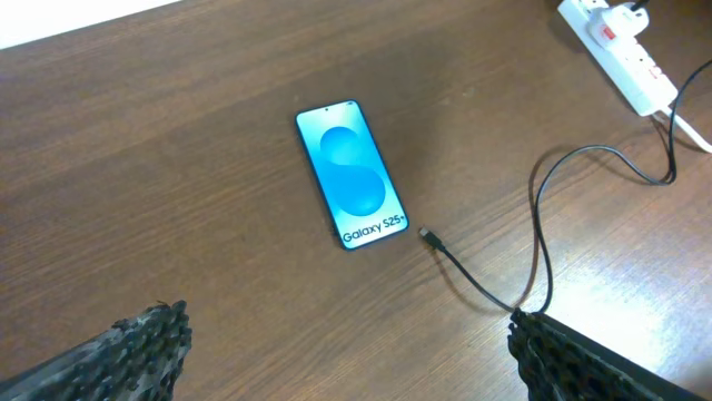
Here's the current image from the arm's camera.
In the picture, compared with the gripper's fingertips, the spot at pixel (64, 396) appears lower.
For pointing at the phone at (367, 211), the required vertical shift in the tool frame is down.
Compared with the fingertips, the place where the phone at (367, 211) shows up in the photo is higher.
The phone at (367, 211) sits 27.9cm from the gripper's fingertips.
